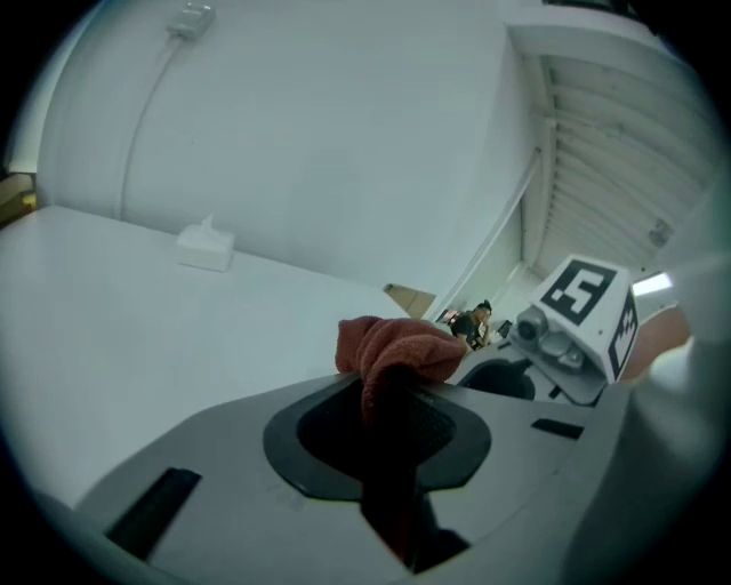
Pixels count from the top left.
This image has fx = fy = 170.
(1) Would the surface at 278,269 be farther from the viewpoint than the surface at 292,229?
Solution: No.
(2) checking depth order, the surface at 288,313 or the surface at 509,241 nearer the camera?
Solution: surface at 288,313
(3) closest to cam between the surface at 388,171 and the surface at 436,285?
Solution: surface at 388,171
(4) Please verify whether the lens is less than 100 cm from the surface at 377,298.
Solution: Yes.
